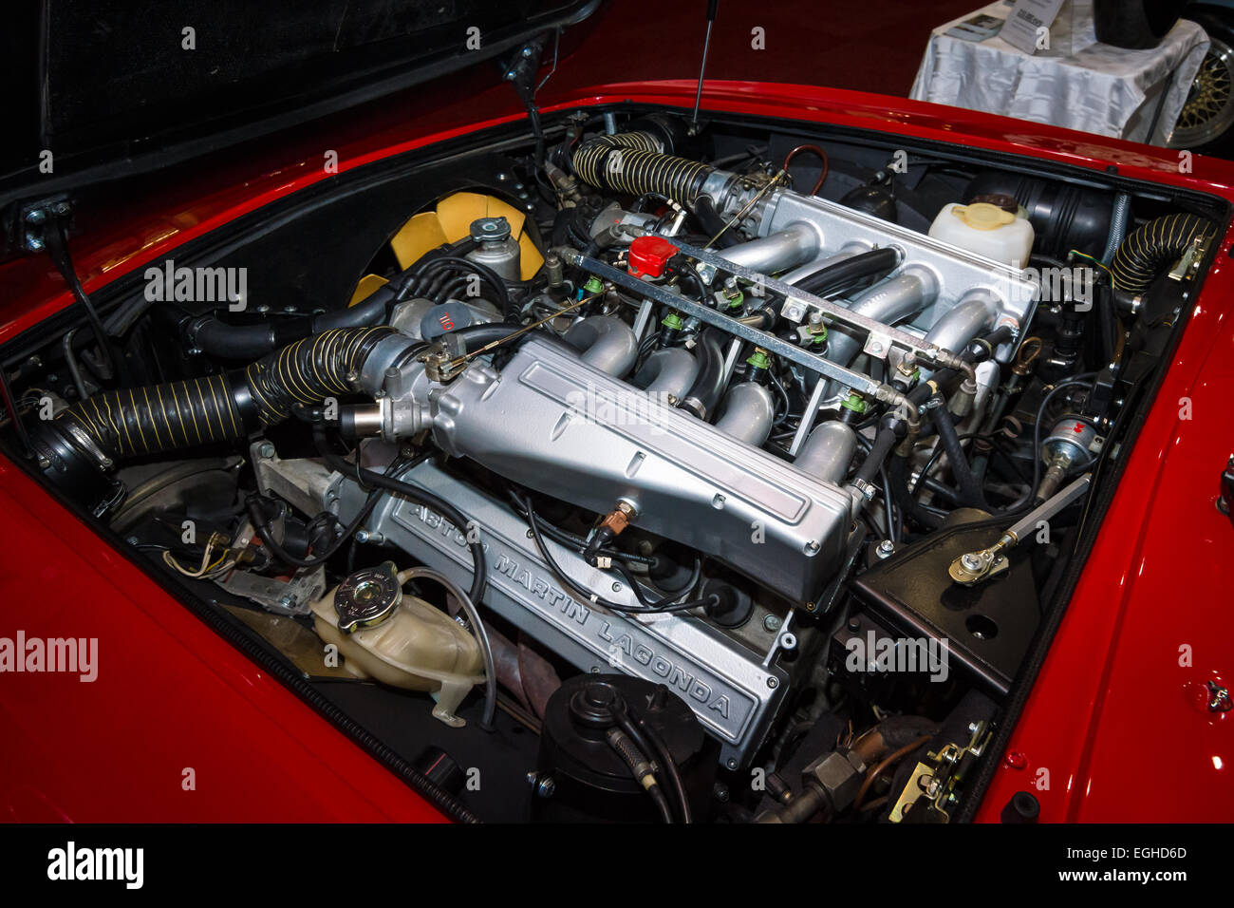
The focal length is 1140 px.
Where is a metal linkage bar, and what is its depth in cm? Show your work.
Location: (737, 329)
Opposite edges: (562, 252), (895, 395)
Size in pixels = sqrt((895 - 562)**2 + (395 - 252)**2) = 362 px
True size ~ 36.9 cm
Distance = focal length * true size / size in pixels = 1140 * 36.9 / 362 = 116.2 cm
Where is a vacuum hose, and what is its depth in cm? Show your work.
Location: (1154, 250)
Opposite edges: (1113, 280), (1198, 215)
Size in pixels = sqrt((1198 - 1113)**2 + (280 - 215)**2) = 107 px
True size ~ 13.3 cm
Distance = focal length * true size / size in pixels = 1140 * 13.3 / 107 = 141.7 cm
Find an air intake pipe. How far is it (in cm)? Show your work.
Location: (201, 407)
Opposite edges: (38, 460), (416, 345)
Size in pixels = sqrt((416 - 38)**2 + (460 - 345)**2) = 395 px
True size ~ 41.1 cm
Distance = focal length * true size / size in pixels = 1140 * 41.1 / 395 = 118.6 cm
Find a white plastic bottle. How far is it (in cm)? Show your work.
Location: (985, 231)
Opposite edges: (936, 217), (1032, 245)
Size in pixels = sqrt((1032 - 936)**2 + (245 - 217)**2) = 100 px
True size ~ 11.8 cm
Distance = focal length * true size / size in pixels = 1140 * 11.8 / 100 = 134.5 cm
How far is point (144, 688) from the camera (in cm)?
93.7
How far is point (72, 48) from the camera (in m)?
1.089
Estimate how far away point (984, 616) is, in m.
1.052
